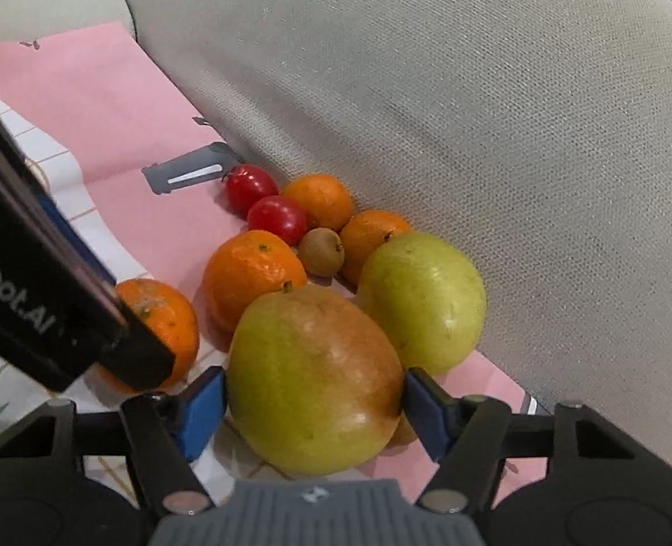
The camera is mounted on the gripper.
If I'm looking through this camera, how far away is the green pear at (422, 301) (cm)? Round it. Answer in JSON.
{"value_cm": 19}
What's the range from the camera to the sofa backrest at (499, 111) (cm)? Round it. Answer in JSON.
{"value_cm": 23}
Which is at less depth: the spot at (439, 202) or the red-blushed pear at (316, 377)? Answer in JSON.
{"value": "red-blushed pear at (316, 377)"}
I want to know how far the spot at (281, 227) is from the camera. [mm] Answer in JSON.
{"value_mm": 228}
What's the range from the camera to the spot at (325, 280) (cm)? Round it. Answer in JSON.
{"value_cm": 24}
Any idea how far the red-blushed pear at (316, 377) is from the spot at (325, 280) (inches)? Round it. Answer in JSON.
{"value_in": 5}
